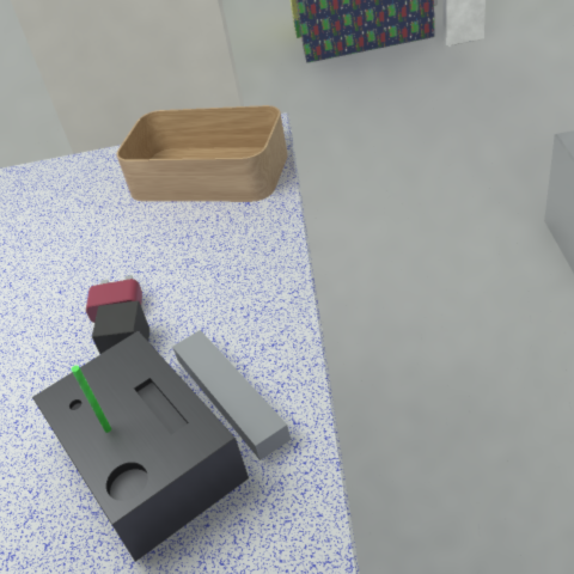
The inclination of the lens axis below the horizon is 43°.
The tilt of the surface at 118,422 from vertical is 90°.
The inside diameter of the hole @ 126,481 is 26 millimetres.
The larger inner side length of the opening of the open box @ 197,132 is 151 millimetres.
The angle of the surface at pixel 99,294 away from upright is 90°.
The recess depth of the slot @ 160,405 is 5 millimetres.
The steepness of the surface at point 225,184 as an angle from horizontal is 90°.
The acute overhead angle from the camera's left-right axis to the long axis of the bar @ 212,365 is 54°.
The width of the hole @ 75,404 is 9 millimetres.
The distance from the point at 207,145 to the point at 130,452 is 415 millimetres.
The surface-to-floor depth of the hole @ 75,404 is 5 millimetres.
